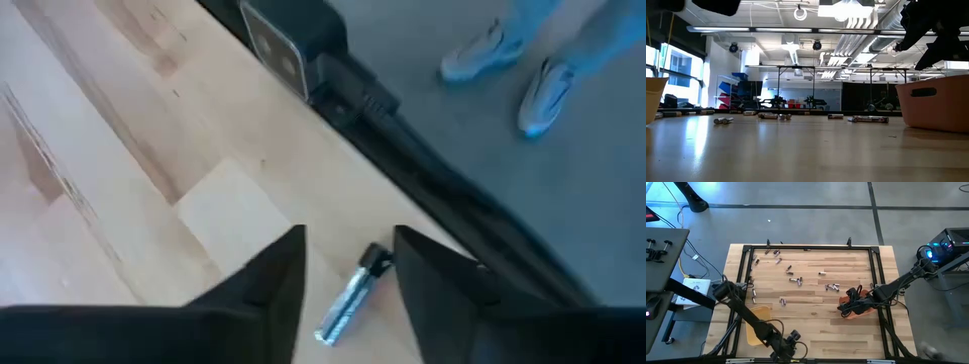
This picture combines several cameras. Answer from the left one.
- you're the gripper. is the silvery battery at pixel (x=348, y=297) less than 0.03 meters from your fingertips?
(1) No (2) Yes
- (1) No
